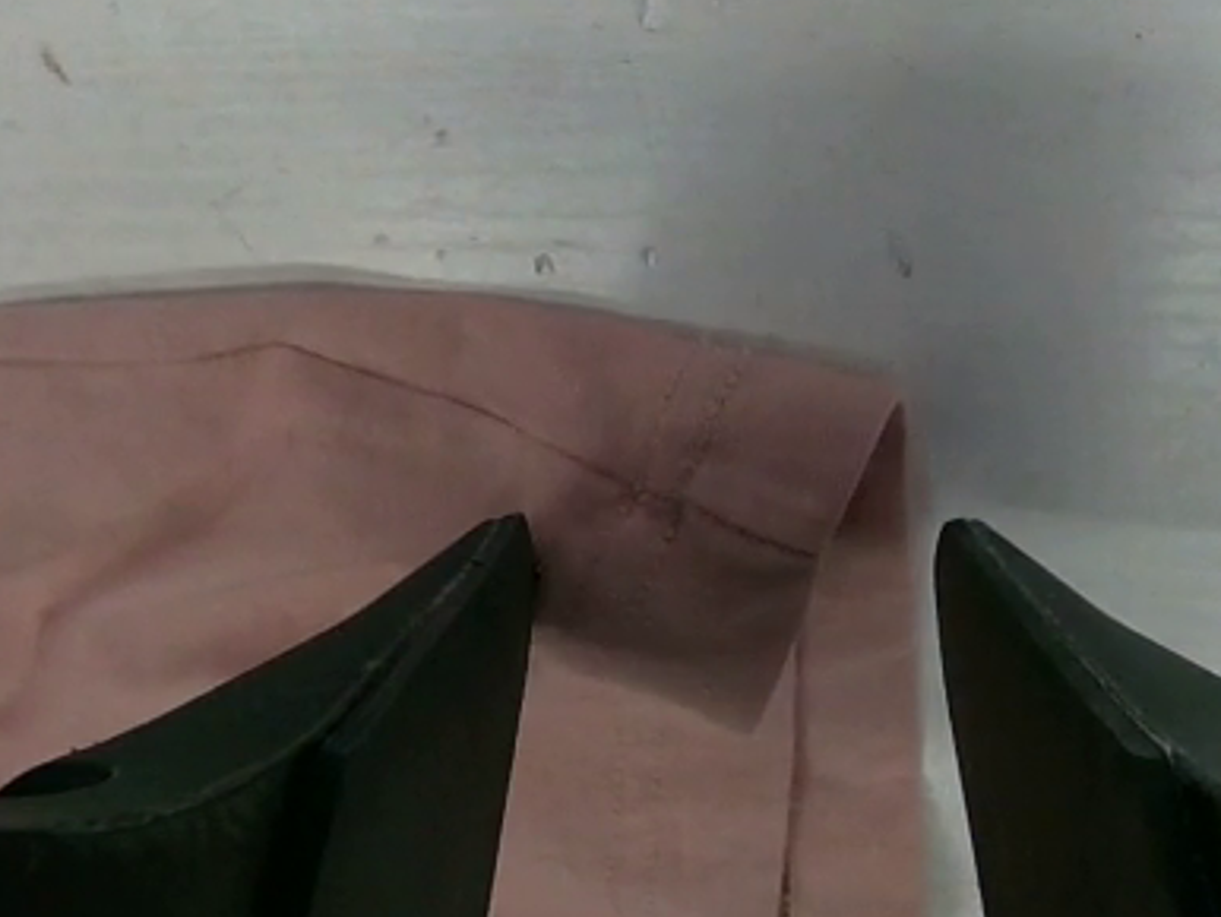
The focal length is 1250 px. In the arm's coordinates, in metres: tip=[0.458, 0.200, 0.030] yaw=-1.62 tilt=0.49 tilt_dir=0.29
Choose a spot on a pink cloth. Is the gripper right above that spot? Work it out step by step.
Pink cloth: pixel (4, 529)
Going straight down, the gripper lands at: (749, 499)
Offset right in the image ≈ -0.111 m
Offset up in the image ≈ -0.014 m
Image right, in the arm's axes = (cos(yaw), sin(yaw)) = (cos(-1.62), sin(-1.62)) = (-0.049, -0.999)
Image up, in the arm's axes = (-sin(yaw), cos(yaw)) = (0.999, -0.049)
Move = offset right × image right + offset up × image up = -0.111 × (-0.049, -0.999) + (-0.014) × (0.999, -0.049) = (-0.009, 0.112) m
Goal = tip + move = (0.458, 0.200) + (-0.009, 0.112) = (0.449, 0.312) m
Distance to move = √((-0.009)² + 0.112²) = 0.112 m
Lined up (within 0.02 m)? 0.112 ≥ 0.02, so no
